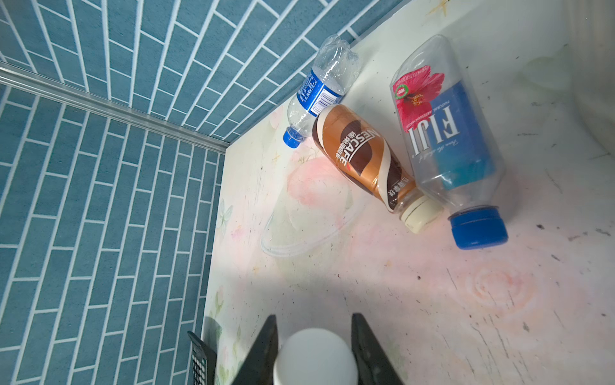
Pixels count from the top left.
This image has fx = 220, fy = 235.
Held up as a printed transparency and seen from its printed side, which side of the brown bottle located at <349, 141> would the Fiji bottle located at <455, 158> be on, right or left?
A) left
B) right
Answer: B)
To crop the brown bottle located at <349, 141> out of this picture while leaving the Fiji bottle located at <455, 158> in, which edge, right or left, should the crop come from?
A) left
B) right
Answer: A)
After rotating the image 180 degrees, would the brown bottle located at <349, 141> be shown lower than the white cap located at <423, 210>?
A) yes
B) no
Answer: A)
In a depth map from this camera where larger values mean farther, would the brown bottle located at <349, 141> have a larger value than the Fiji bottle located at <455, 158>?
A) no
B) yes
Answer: B)
